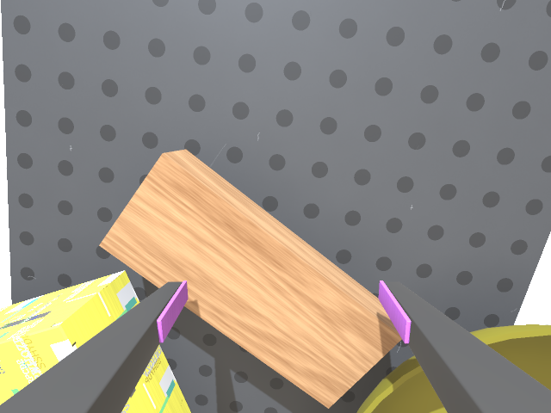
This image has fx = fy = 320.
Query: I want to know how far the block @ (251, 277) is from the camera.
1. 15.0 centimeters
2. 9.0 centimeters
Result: 1. 15.0 centimeters
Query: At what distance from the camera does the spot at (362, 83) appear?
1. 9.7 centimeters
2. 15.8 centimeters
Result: 2. 15.8 centimeters
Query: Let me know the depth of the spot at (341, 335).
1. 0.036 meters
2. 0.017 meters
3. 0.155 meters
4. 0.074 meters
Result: 3. 0.155 meters
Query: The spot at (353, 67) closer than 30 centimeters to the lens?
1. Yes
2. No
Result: 1. Yes
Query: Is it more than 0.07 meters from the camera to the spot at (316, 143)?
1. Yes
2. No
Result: 1. Yes
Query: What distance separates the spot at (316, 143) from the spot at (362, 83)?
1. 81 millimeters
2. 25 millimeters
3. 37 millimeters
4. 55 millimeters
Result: 3. 37 millimeters
